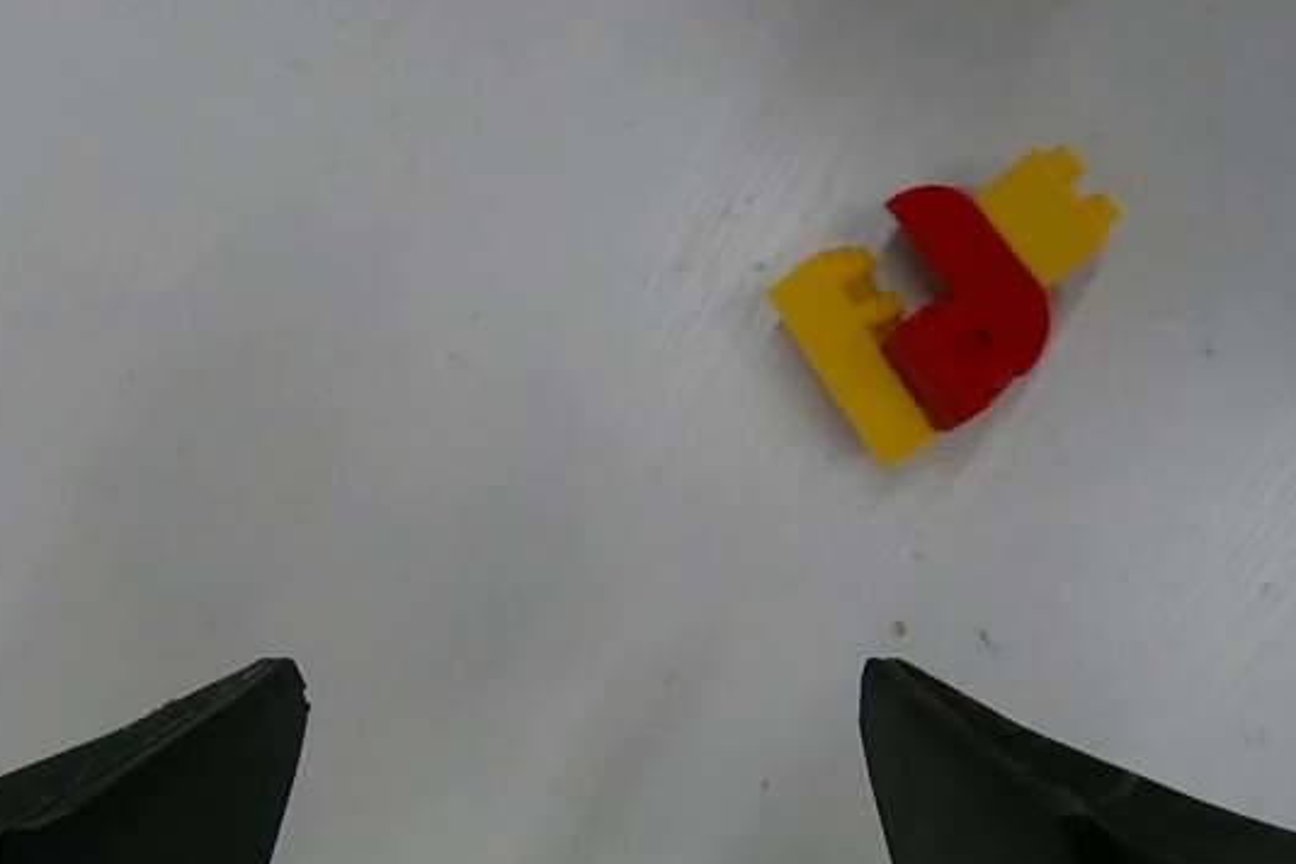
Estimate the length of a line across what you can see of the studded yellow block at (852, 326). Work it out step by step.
True span ≈ 6.3 cm
Opposite edges: (808, 260), (929, 441)
Apparent span = √((929 - 808)² + (441 - 260)²) = 218 px
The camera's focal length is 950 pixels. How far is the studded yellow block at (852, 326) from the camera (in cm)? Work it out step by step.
Distance = focal length × true span / apparent span = 950 × 6.3 / 218 = 27.5 cm
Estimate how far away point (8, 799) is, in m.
0.091
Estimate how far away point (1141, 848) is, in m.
0.075
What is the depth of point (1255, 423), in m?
0.284
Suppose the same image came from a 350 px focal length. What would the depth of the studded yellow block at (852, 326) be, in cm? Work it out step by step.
Distance = focal length × true span / apparent span = 350 × 6.3 / 218 = 10.1 cm
